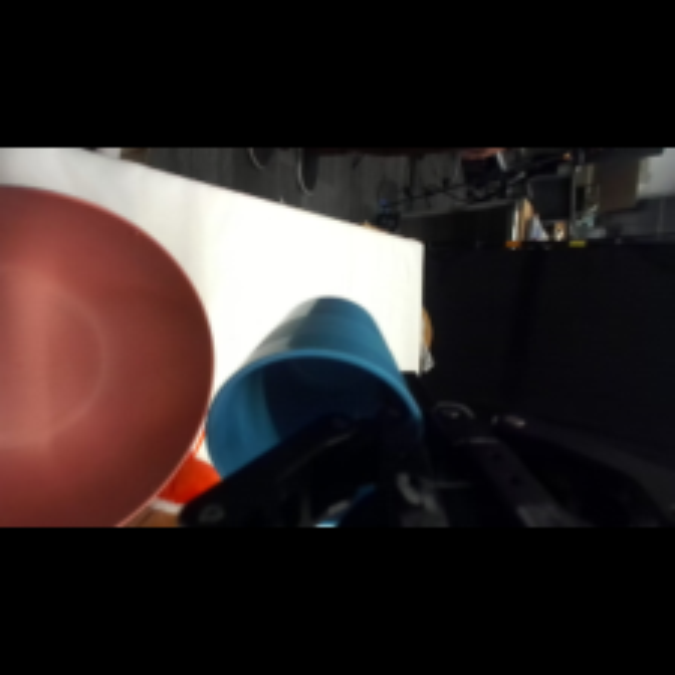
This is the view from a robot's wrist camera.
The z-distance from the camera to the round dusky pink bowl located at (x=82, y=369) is 0.22 meters.
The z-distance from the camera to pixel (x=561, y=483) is 0.10 meters.
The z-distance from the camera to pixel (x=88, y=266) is 0.21 meters.
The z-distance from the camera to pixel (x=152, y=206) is 0.26 meters.
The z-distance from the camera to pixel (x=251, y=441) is 0.15 meters.
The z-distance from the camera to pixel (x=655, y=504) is 0.08 meters.
